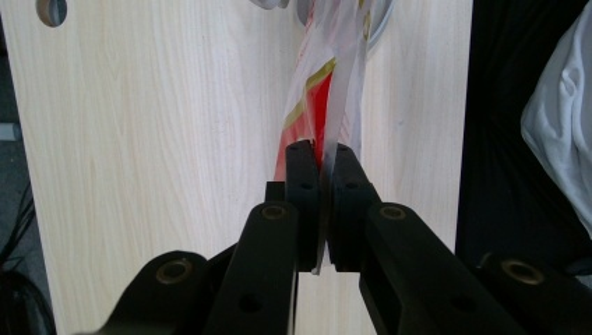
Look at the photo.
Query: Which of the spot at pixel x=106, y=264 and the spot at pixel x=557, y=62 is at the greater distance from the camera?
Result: The spot at pixel x=106, y=264
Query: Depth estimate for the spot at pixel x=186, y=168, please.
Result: 400 millimeters
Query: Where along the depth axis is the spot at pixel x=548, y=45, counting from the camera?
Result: 364 millimeters
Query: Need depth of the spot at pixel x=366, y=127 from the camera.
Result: 350 millimeters
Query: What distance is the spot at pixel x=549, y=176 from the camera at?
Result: 373 millimeters
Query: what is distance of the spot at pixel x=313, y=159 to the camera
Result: 103 millimeters
